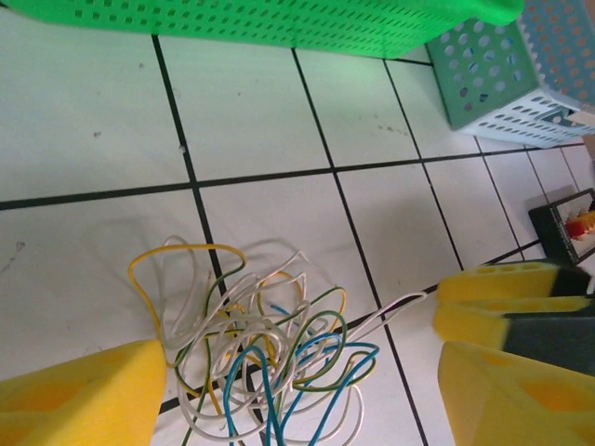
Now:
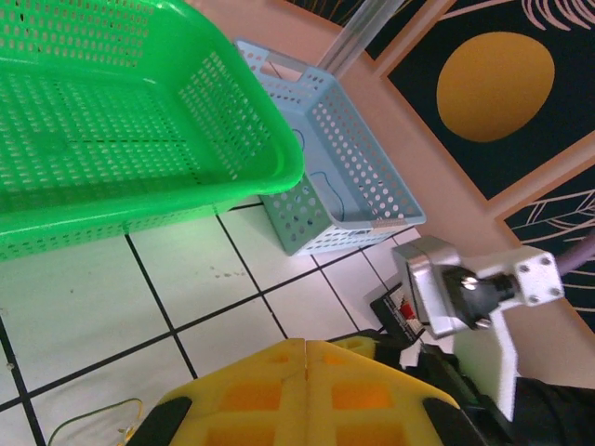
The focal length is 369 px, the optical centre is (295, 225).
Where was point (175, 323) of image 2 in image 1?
[335, 162]
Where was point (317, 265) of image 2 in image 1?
[480, 150]
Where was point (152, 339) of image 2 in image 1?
[312, 170]
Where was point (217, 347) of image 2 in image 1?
[374, 200]
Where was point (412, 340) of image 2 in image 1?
[574, 261]
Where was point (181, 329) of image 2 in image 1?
[341, 170]
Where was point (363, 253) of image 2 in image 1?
[527, 154]
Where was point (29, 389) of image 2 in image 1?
[198, 179]
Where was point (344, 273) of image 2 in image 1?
[506, 169]
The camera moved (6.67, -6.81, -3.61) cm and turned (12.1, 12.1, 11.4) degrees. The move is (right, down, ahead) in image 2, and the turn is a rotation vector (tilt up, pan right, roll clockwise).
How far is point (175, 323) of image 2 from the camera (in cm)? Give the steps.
In image 1: (335, 162)
Lens distortion: small
Without the rotation = (335, 162) rotated by (-12.1, -12.1, -11.4) degrees = (252, 241)
Shift in y = 241 - 323 = -82 px
Pixels from centre = 241 - 225 = 16 px
Depth = (focal length * move down - pixels from centre * move ahead) / shift = (369 * (-6.81) - 16 * (-3.61)) / (-82) = (-2512.89 - (-57.76)) / (-82) = -2455.13 / (-82) = 29.9 cm
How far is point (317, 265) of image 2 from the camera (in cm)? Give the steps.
In image 1: (480, 150)
Lens distortion: small
Without the rotation = (480, 150) rotated by (-12.1, -12.1, -11.4) degrees = (378, 207)
Shift in x = 378 - 317 = 61 px
Pixels from centre = 378 - 295 = 83 px
Depth = (focal length * move right - pixels from centre * move ahead) / shift = (369 * 6.67 - 83 * (-3.61)) / 61 = (2461.23 - (-299.63)) / 61 = 2760.86 / 61 = 45.3 cm
